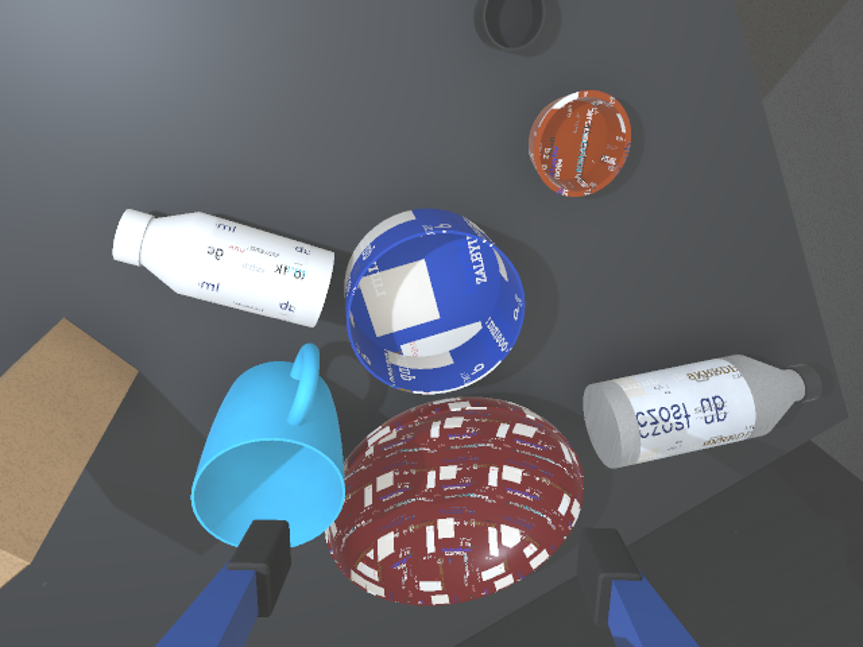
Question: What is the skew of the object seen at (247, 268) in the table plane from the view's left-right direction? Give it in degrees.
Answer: 21

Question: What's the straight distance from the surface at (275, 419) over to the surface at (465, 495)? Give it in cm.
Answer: 21.9

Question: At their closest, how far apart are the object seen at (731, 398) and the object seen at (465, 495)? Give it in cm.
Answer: 2.5

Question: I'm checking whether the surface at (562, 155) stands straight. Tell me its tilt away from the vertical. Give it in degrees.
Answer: 90

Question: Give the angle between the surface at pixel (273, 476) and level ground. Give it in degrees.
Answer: 85

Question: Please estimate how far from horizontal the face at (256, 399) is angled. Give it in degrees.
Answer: 88

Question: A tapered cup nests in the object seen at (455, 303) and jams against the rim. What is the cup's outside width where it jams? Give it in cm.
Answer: 10.9

